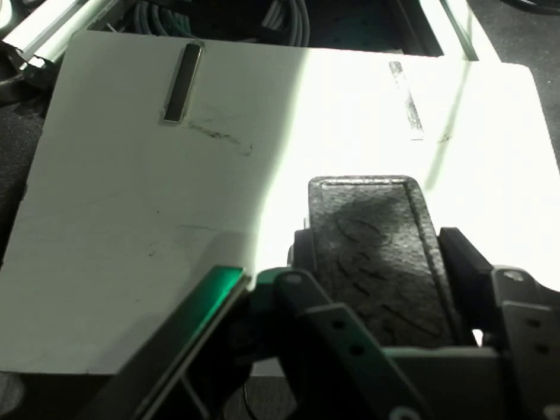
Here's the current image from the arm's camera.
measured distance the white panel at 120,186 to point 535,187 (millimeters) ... 238
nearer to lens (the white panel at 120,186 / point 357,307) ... point 357,307
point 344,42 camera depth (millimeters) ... 356
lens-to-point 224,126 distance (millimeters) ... 261
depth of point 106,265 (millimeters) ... 224
